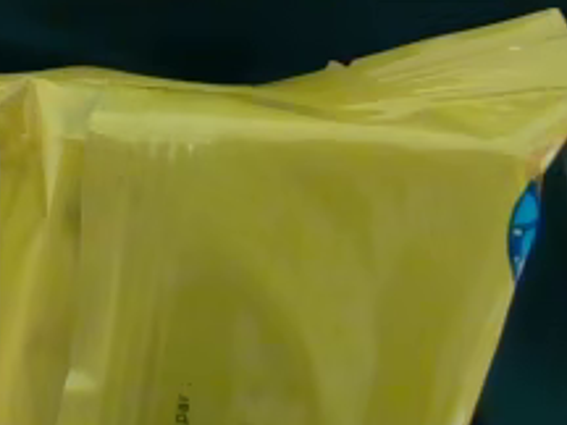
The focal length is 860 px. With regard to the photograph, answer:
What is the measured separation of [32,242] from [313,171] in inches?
0.95

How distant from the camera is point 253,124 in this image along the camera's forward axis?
6.8 cm

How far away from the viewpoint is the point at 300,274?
2.70 inches

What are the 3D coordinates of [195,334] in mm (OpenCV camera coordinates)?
(-7, 10, 68)

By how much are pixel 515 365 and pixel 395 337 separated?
6.1 cm

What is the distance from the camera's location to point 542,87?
0.083 meters

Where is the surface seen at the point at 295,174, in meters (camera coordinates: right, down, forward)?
(0.001, -0.003, 0.068)

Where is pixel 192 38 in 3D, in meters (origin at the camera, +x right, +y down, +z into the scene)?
(-0.013, -0.025, 0.120)

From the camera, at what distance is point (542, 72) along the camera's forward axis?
0.275 feet

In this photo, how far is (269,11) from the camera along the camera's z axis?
0.362 feet

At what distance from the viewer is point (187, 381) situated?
68 mm

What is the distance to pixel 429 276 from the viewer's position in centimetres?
7.0

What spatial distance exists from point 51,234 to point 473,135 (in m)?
0.035

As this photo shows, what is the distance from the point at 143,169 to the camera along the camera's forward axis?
67 mm

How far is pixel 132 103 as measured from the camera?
0.069 metres

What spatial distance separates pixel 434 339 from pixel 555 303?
5.3 centimetres
